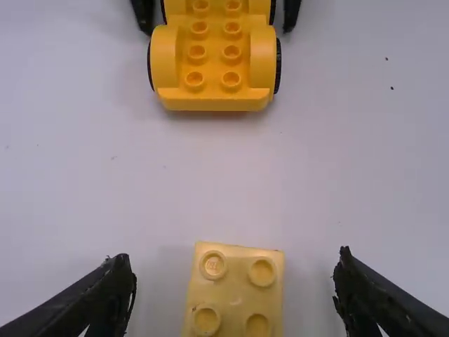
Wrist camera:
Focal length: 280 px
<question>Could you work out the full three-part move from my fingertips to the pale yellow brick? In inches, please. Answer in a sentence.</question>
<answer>The move that takes the tool tip to the pale yellow brick, in its own frame, is 0.0 inches to the right, 0.2 inches down and 0.3 inches back.</answer>
